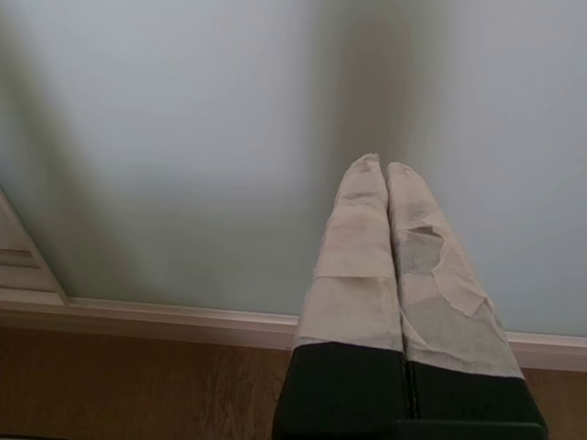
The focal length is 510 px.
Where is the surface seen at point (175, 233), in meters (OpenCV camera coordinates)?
(-0.152, 0.018, 0.679)

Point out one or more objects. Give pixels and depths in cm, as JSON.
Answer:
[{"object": "wooden floor", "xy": [65, 391], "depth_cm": 82.3}, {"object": "door", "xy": [300, 76], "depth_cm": 46.2}]

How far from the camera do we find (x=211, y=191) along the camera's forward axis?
0.60 meters

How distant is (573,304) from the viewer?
0.73m

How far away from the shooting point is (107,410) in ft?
2.63

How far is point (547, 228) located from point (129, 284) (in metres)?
0.60

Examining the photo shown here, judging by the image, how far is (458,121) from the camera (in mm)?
486

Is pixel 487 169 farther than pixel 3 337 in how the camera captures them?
No

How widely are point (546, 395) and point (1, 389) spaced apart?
2.877 feet

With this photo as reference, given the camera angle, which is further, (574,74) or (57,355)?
(57,355)

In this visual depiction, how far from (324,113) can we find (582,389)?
0.70m

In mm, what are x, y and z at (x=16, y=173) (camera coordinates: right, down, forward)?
(-318, -54, 608)

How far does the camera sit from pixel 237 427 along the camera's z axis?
30.58 inches

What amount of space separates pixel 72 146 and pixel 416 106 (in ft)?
1.20

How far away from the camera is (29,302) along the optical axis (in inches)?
33.39

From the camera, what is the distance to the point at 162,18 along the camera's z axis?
0.43 meters

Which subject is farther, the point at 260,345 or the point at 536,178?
the point at 260,345

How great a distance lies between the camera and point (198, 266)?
2.436 feet
